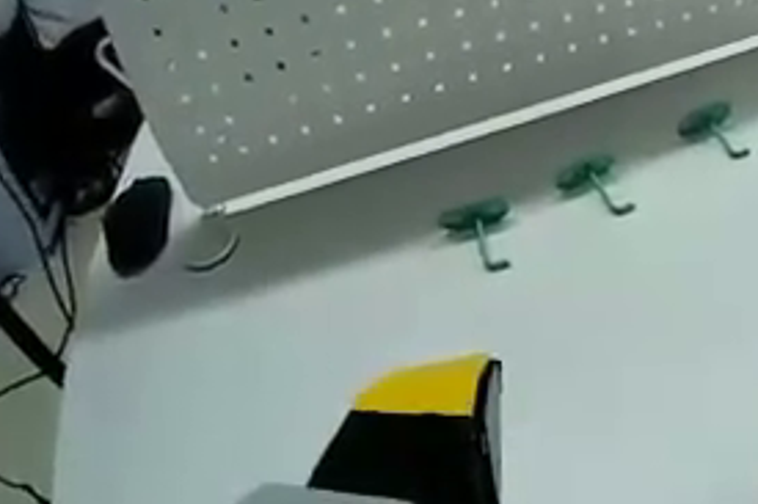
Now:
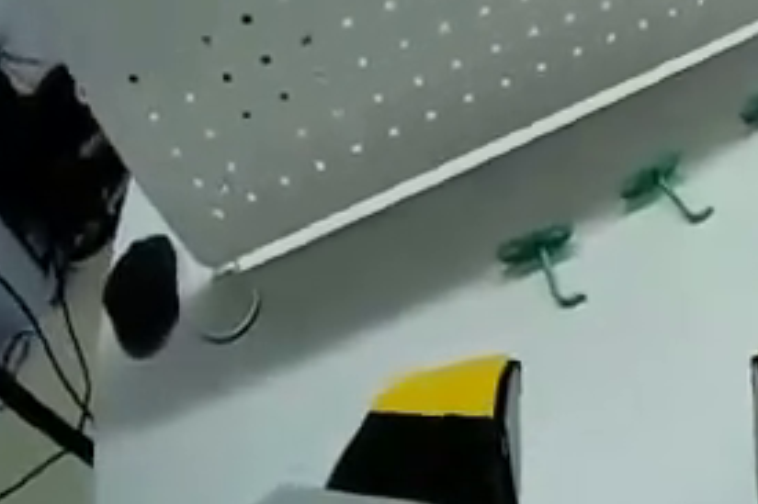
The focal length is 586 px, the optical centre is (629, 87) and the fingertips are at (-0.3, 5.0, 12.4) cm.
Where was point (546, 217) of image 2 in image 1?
[486, 193]
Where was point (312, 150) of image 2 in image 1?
[300, 115]
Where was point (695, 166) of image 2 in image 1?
[627, 168]
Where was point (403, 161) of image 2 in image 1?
[378, 135]
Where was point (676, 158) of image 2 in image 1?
[610, 158]
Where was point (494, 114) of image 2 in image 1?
[461, 104]
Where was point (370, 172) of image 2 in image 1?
[348, 141]
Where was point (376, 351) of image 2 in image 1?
[327, 289]
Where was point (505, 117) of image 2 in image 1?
[471, 108]
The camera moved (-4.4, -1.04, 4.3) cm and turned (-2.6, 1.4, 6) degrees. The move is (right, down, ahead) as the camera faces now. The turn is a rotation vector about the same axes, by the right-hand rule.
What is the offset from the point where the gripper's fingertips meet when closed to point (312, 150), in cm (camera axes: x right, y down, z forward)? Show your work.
Same point in image 1: (300, 115)
Lens distortion: too large to triangulate
Depth ≈ 30.9 cm
Right of the camera ≈ -18.7 cm
Down from the camera ≈ 3.7 cm
From the fingertips = (right, down, depth) − fingertips = (-18.7, 3.7, 30.9) − (-0.3, 5.0, 12.4) = (-18.4, -1.3, 18.5) cm
If I closed now, would that point be between the fingertips? no
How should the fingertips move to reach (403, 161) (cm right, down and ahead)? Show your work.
Same point in image 1: (378, 135)
Lens distortion: too large to triangulate
Depth ≈ 34.6 cm
Right of the camera ≈ -14.1 cm
Down from the camera ≈ 4.6 cm
From the fingertips = (right, down, depth) − fingertips = (-14.1, 4.6, 34.6) − (-0.3, 5.0, 12.4) = (-13.8, -0.4, 22.2) cm
If I closed now, would that point be between the fingertips? no
